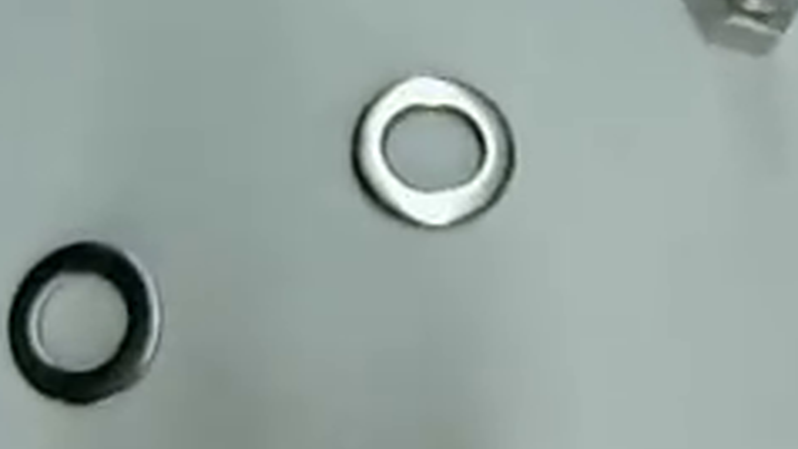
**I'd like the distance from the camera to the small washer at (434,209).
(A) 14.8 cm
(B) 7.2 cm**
A

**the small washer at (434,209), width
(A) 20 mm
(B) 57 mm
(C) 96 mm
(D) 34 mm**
D

